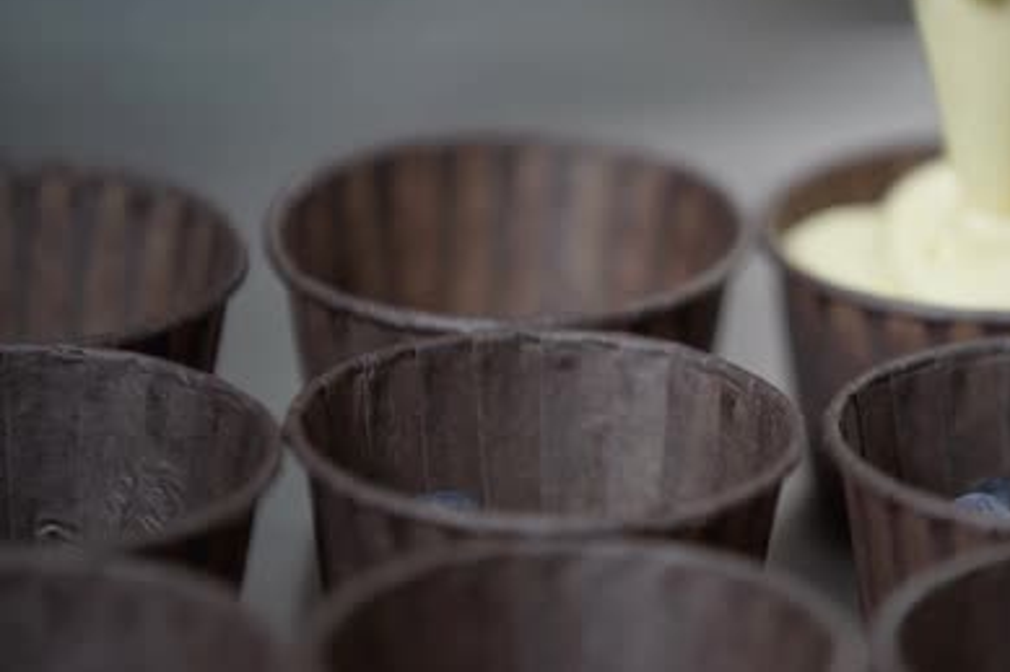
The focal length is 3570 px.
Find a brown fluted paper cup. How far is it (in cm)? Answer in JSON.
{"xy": [541, 447], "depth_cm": 47.0}
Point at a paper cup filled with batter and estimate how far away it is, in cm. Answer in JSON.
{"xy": [912, 328], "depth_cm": 49.9}
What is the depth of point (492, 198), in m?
0.57
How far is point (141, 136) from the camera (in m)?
0.65
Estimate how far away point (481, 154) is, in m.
0.57
